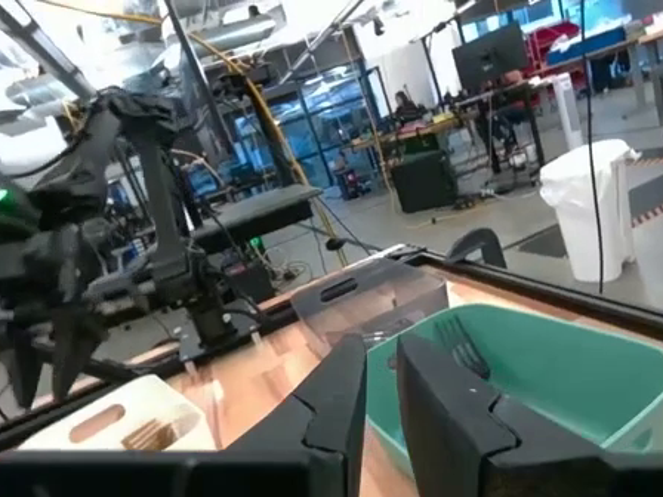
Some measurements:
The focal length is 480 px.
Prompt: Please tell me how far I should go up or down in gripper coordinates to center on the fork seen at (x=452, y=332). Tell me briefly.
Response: Move the gripper 148 mm down.

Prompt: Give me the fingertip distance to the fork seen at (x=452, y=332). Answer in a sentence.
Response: The gap from the gripper tips to the fork seen at (x=452, y=332) is around 335 mm.

